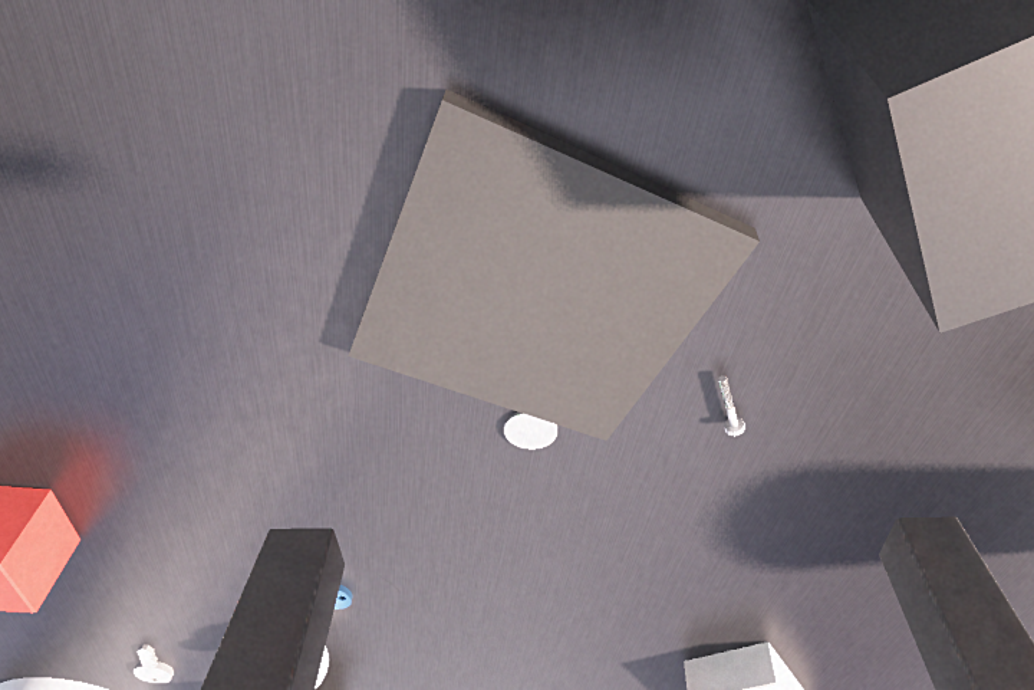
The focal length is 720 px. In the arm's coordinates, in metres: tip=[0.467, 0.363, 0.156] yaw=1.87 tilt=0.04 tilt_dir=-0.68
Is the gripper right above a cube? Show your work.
Cube: pixel (1010, 140)
Where the gripper would land: (600, 187)
Offset right in the image ≈ 0.071 m
Offset up in the image ≈ 0.039 m
Image right, in the arm's axes = (cos(yaw), sin(yaw)) = (cos(1.87), sin(1.87)) = (-0.295, 0.956)
Image up, in the arm's axes = (-sin(yaw), cos(yaw)) = (-0.956, -0.295)
Move = offset right * image right + offset up * image up = 0.071 * (-0.295, 0.956) + 0.039 * (-0.956, -0.295) = (-0.058, 0.056) m
New position = tip + move = (0.467, 0.363) + (-0.058, 0.056) = (0.409, 0.419) m
Length of the move = sqrt((-0.058)^2 + 0.056^2) = 0.081 m
Lined up (within 0.02 m)? 0.081 >= 0.02, so no
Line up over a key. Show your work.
Key: pixel (151, 667)
Where the gripper would land: (600, 187)
Offset right in the image ≈ -0.232 m
Offset up in the image ≈ -0.297 m
Image right, in the arm's axes = (cos(yaw), sin(yaw)) = (cos(1.87), sin(1.87)) = (-0.295, 0.956)
Image up, in the arm's axes = (-sin(yaw), cos(yaw)) = (-0.956, -0.295)
Move = offset right * image right + offset up * image up = -0.232 * (-0.295, 0.956) + (-0.297) * (-0.956, -0.295) = (0.352, -0.134) m
New position = tip + move = (0.467, 0.363) + (0.352, -0.134) = (0.819, 0.229) m
Length of the move = sqrt(0.352^2 + (-0.134)^2) = 0.377 m
Lined up already (within 0.02 m)? 0.377 >= 0.02, so no
